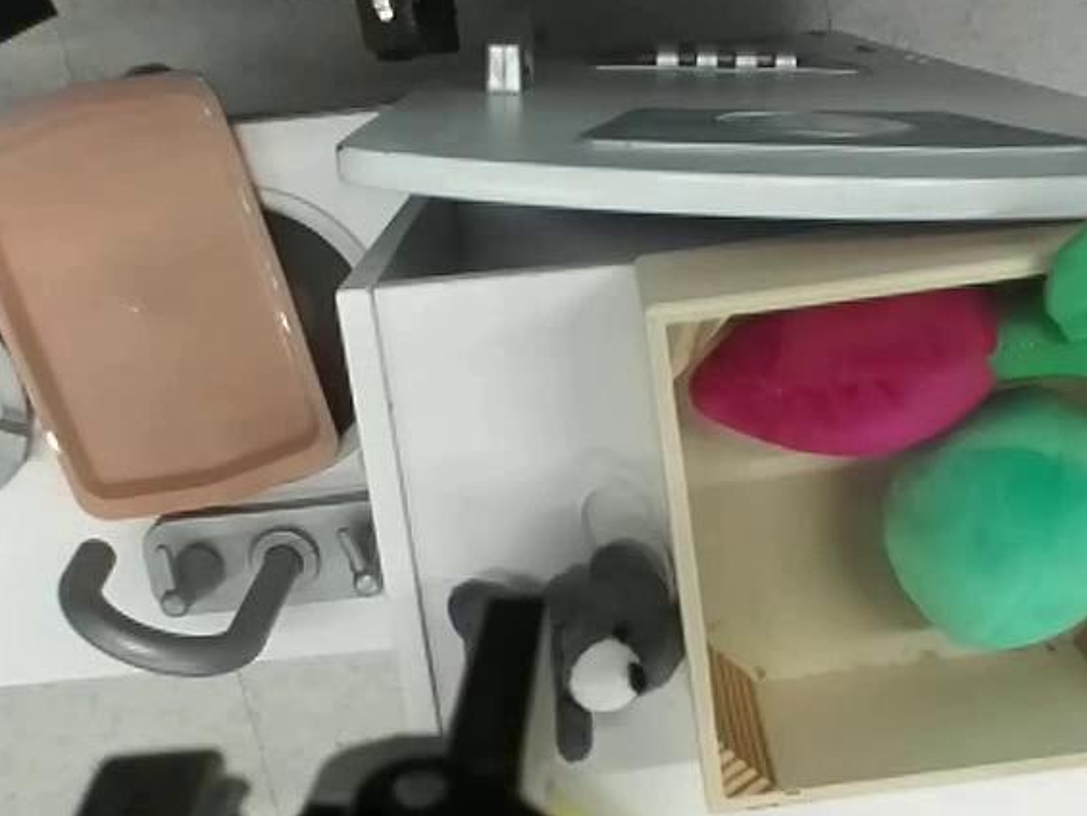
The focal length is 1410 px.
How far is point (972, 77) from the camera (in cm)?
60.1
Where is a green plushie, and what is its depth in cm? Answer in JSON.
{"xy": [1036, 355], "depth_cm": 33.6}
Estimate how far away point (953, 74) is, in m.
0.623
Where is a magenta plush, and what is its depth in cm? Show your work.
Location: (847, 378)
Opposite edges: (836, 302), (853, 455)
Apparent span = √((853 - 836)² + (455 - 302)²) = 154 px
True span ≈ 3.8 cm
Distance = focal length · true span / apparent span = 1410 · 3.8 / 154 = 34.8 cm
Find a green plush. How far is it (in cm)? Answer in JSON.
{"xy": [1018, 499], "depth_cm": 33.6}
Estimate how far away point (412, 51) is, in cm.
44.7
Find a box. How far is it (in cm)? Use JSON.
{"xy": [847, 701], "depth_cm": 39.9}
